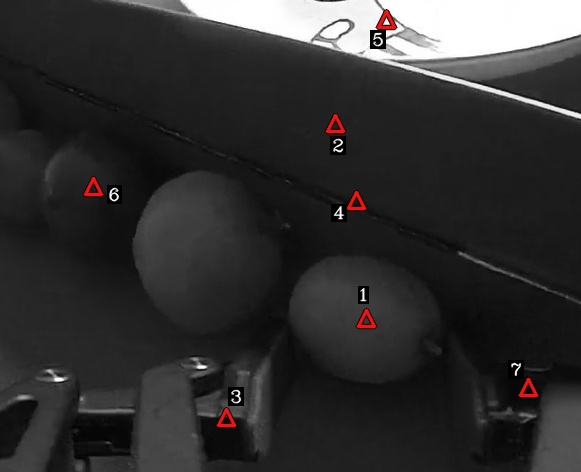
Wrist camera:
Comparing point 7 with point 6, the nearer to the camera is point 7.
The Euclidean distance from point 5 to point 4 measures 97mm.
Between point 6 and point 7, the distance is 127mm.
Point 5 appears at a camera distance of 228mm.
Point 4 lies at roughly 163mm from the camera.
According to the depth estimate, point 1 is 141mm from the camera.
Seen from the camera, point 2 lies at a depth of 145mm.
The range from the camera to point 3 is 104mm.
